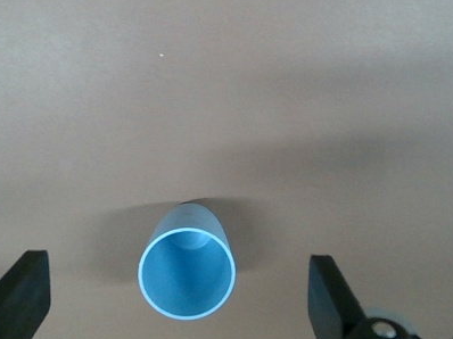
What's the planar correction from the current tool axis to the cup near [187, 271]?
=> left by 10 mm and down by 117 mm
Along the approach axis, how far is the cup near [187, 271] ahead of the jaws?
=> 258 mm
